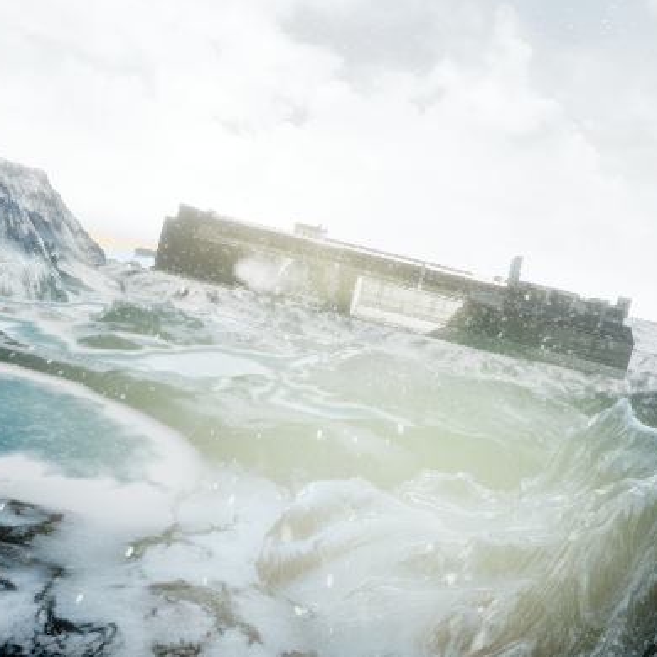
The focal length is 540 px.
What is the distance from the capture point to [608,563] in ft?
15.0

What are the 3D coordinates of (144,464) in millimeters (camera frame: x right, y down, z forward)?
(-3621, 2700, 10983)

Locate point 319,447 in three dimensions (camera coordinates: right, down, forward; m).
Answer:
(-0.16, 2.58, 11.74)

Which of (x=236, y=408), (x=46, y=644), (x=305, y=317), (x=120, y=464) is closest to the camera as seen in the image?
(x=46, y=644)

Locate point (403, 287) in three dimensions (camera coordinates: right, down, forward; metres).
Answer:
(5.11, -2.72, 35.63)

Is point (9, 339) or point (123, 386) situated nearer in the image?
point (123, 386)

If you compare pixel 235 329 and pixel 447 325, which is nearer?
pixel 235 329

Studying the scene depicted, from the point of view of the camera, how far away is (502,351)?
115 ft

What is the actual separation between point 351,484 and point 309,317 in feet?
76.5

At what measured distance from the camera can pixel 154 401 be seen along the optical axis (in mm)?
13697

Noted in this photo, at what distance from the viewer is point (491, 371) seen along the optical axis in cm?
3066

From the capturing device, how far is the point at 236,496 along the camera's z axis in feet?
32.9

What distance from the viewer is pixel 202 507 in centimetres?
943

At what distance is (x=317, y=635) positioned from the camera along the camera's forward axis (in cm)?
643

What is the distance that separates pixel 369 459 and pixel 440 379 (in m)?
8.70

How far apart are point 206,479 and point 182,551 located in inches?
112

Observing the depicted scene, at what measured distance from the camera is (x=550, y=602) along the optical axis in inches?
192

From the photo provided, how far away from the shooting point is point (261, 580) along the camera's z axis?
7.49m

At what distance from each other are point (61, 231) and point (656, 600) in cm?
3476

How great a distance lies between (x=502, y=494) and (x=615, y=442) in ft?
7.17

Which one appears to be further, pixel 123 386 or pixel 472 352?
pixel 472 352

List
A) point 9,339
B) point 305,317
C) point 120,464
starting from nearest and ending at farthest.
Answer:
point 120,464
point 9,339
point 305,317

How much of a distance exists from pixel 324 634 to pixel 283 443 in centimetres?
556
